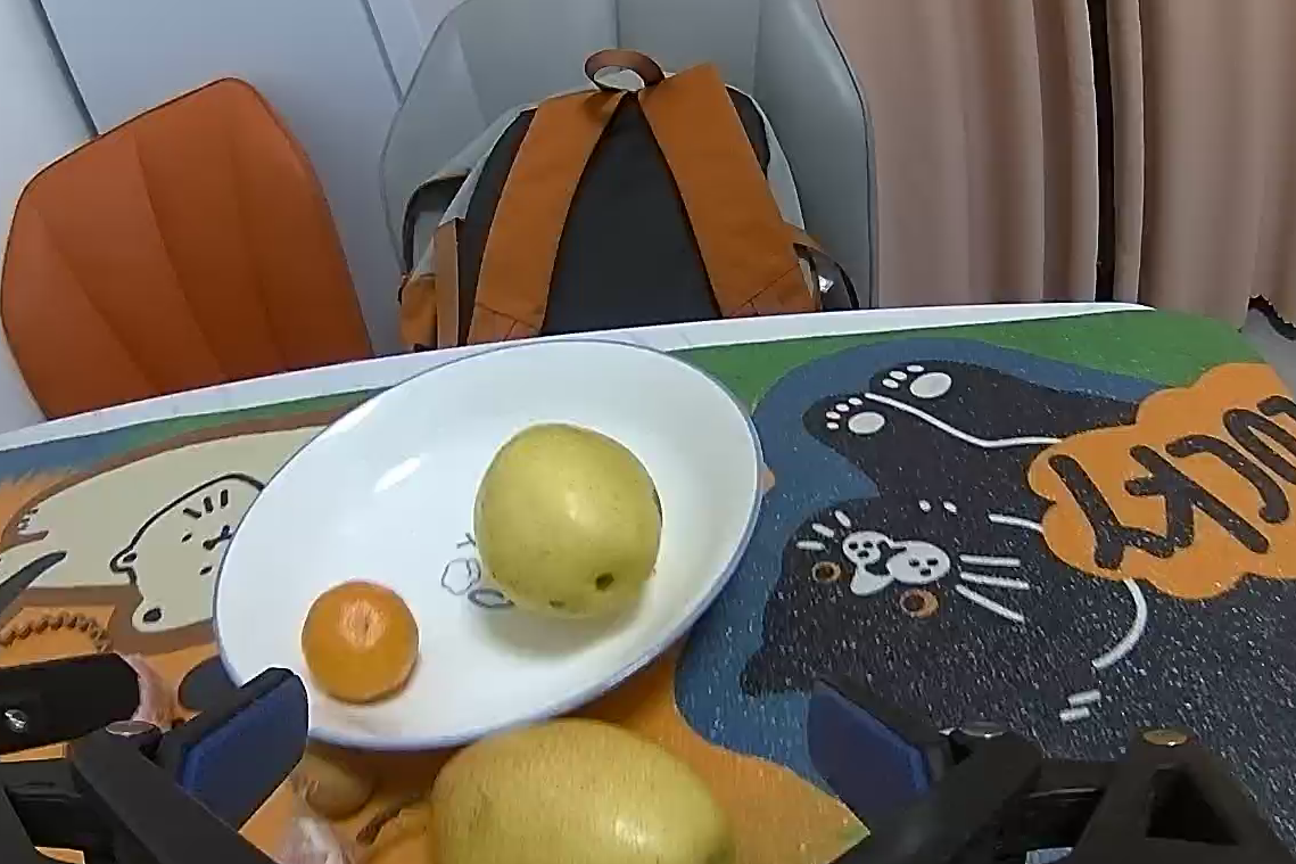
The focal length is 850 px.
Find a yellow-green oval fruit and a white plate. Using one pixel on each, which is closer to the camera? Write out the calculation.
Yellow-green oval fruit: pixel (570, 508), depth ≈ 26.1 cm
White plate: pixel (373, 498), depth ≈ 36.9 cm
Compare the depths: 26.1 < 36.9
Answer: yellow-green oval fruit
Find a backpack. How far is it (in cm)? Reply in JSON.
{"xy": [595, 210], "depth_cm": 66.8}
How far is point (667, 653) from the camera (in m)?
0.28
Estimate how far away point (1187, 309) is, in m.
1.33
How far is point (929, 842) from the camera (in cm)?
6.8
